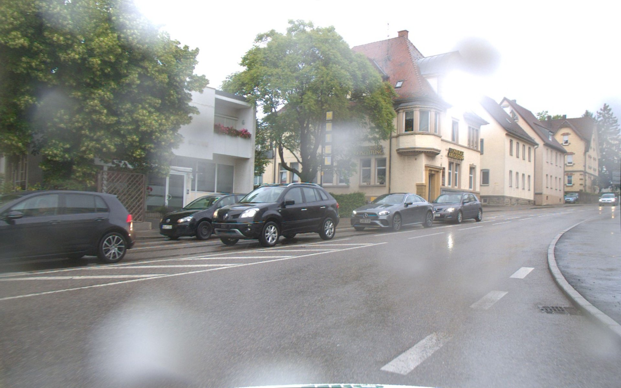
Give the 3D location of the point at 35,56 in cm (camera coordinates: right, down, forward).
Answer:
(-896, -410, 1673)

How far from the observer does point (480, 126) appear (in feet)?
154

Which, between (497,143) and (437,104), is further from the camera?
(497,143)

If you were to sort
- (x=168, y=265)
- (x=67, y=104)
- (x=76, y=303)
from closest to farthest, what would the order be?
(x=76, y=303), (x=168, y=265), (x=67, y=104)

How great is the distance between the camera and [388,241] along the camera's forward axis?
49.3ft

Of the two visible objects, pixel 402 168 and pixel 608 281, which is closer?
pixel 608 281

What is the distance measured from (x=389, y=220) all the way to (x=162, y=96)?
38.5ft

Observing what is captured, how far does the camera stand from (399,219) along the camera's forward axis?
20.2m

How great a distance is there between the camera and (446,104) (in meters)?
40.7

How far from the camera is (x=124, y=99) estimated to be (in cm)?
1926

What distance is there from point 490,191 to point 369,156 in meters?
18.0

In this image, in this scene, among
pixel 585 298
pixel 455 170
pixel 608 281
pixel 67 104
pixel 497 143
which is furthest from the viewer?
pixel 497 143

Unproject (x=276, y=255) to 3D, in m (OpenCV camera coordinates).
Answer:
(-0.87, 1.37, 11.63)

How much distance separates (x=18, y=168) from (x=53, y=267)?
64.6ft

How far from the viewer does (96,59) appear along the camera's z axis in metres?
17.5

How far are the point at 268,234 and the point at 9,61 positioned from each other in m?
10.8

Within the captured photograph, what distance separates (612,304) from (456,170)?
124 ft

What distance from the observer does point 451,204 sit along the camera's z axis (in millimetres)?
24952

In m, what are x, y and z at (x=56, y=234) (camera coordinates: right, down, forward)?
(-4.84, 0.78, 9.76)

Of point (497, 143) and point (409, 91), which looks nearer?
point (409, 91)

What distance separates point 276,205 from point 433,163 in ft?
87.3

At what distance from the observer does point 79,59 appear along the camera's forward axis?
1729cm

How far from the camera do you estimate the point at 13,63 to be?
675 inches
